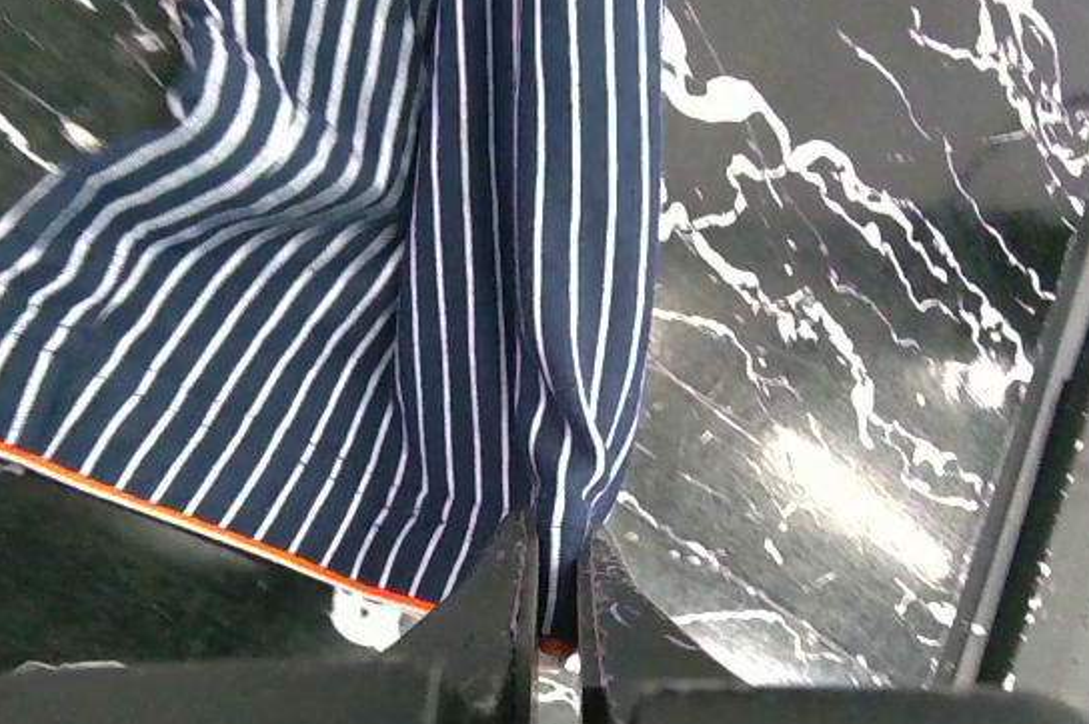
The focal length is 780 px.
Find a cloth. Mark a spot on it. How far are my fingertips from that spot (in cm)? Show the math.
Where the fingertips would meet: at (565, 544), depth ≈ 14.9 cm
Cloth: at (325, 325), depth ≈ 16.2 cm
Ahead = object depth - fingertip depth = 16.2 - 14.9 = 1.3 cm
Right of the fingertips ≈ -5.0 cm
Down from the fingertips ≈ -4.4 cm
Distance = sqrt(ahead^2 + right^2 + down^2) = sqrt(1.3^2 + (-5.0)^2 + (-4.4)^2) = 6.8 cm
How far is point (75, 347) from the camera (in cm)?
14.2
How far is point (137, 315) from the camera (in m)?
0.148
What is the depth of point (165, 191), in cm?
14.8
